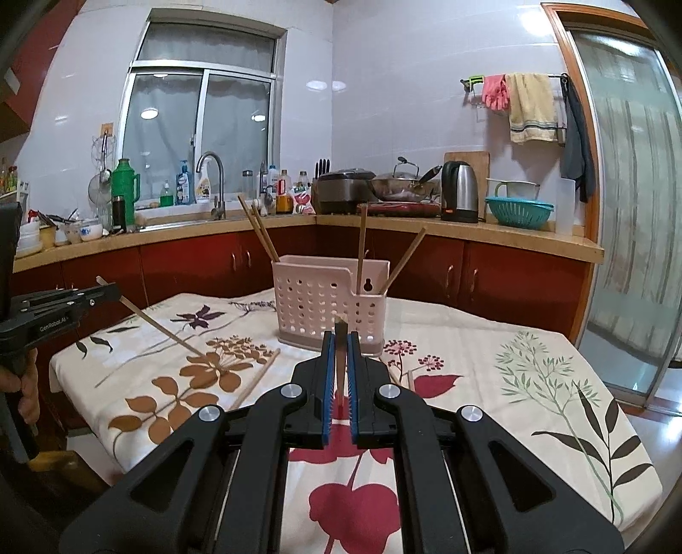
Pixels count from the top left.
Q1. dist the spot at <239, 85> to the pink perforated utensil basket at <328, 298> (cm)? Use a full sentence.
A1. Measured point to point, the spot at <239, 85> and the pink perforated utensil basket at <328, 298> are 192.2 centimeters apart.

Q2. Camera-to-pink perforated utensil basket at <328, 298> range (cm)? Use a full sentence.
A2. Looking through the camera, the pink perforated utensil basket at <328, 298> is about 39.8 centimeters away.

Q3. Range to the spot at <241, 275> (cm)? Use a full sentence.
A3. The depth of the spot at <241, 275> is 100.4 centimeters.

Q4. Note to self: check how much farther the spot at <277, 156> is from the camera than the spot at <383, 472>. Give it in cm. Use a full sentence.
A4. The extra depth of the spot at <277, 156> over the spot at <383, 472> is 142.7 centimeters.

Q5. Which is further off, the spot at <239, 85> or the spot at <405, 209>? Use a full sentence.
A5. Of the spot at <239, 85> and the spot at <405, 209>, the camera is farther from the spot at <239, 85>.

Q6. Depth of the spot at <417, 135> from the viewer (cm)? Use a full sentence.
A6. From where the picture was taken, the spot at <417, 135> is about 131.4 centimeters away.

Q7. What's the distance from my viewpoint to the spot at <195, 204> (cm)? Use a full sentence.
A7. Measured from the camera, the spot at <195, 204> is 130.5 centimeters away.

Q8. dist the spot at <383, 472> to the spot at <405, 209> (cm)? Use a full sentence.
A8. Measured point to point, the spot at <383, 472> and the spot at <405, 209> are 96.1 centimeters apart.

